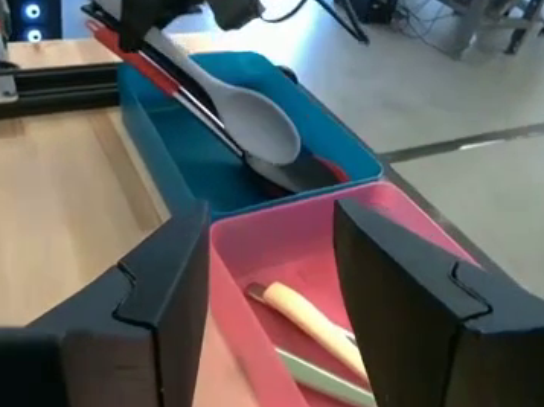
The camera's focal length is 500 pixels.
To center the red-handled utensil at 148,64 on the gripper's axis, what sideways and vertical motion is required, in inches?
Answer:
left: 4.0 inches, then down: 2.1 inches
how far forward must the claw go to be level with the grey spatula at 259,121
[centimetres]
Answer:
roughly 38.7 centimetres
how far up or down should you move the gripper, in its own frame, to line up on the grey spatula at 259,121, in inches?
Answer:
down: 4.1 inches
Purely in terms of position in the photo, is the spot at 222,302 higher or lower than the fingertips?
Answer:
lower
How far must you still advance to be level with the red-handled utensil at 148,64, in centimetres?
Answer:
roughly 42.0 centimetres
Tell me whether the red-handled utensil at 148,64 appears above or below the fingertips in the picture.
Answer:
above
